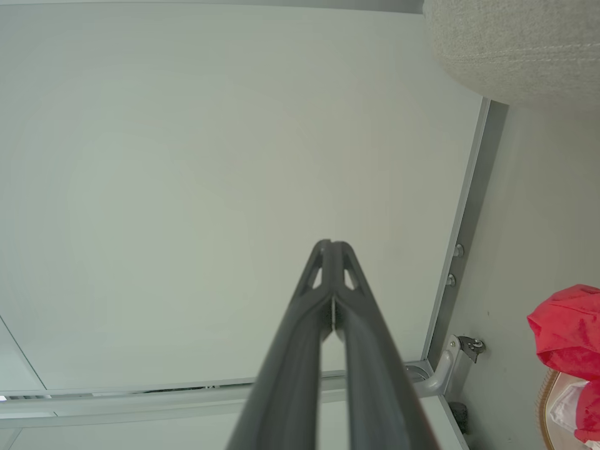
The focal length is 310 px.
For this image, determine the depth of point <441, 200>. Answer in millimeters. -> About 713 millimeters.
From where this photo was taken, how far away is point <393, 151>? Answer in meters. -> About 0.656 meters.
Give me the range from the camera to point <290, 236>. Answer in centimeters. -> About 73.8 centimeters.
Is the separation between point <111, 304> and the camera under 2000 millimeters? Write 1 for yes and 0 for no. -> 1
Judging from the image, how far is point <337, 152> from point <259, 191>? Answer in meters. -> About 0.189 meters.
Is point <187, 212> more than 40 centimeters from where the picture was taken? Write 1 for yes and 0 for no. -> 1
